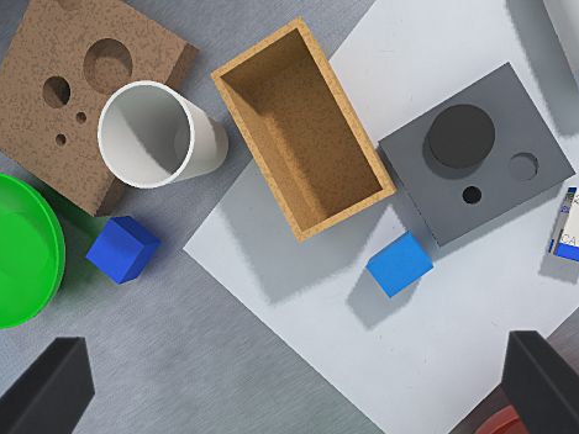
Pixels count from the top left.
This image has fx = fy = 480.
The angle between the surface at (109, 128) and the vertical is 8 deg.
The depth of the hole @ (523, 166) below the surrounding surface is 0.004 metres.
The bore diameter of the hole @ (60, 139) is 0.012 metres.
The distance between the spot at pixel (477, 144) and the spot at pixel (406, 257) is 0.104 metres.
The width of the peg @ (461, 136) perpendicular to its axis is 0.050 metres.
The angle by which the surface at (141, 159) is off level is 83 deg.
